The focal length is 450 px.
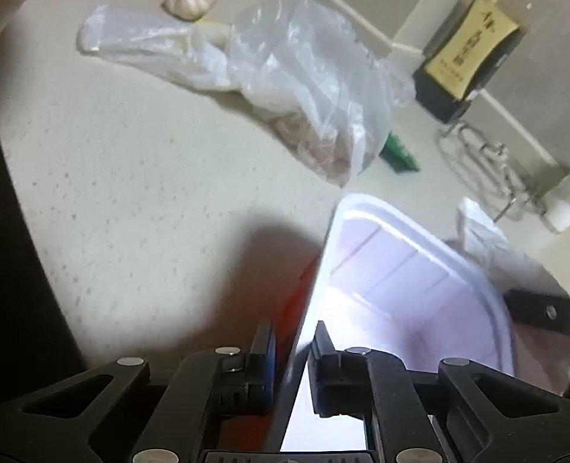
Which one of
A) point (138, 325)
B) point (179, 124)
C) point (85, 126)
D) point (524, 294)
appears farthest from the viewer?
point (179, 124)

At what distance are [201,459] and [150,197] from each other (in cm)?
18.6

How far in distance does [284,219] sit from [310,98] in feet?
0.28

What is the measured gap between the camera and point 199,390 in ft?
0.27

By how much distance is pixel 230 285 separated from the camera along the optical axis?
0.719 ft

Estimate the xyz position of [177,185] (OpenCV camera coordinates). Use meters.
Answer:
(-0.061, -0.026, 0.247)

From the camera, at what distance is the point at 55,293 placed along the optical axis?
16.8cm

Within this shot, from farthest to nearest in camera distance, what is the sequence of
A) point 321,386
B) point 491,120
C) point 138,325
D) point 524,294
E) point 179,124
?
1. point 491,120
2. point 179,124
3. point 524,294
4. point 138,325
5. point 321,386

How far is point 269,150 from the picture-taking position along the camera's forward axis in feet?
1.04

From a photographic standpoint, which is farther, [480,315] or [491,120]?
[491,120]

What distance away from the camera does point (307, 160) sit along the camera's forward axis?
327mm

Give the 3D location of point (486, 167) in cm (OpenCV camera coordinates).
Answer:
(27.1, -8.5, 55.2)

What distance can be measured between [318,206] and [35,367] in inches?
8.23

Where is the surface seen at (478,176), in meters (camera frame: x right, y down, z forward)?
(0.240, -0.067, 0.513)

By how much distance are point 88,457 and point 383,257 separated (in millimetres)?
177

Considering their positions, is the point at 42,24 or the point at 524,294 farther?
the point at 42,24

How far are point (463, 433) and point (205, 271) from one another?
0.528ft

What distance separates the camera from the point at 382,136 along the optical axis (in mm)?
308

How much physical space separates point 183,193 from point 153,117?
68mm

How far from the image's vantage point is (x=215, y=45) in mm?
363

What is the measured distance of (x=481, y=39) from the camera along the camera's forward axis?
50.1 centimetres

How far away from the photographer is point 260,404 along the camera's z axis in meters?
0.10

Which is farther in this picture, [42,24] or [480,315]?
[42,24]
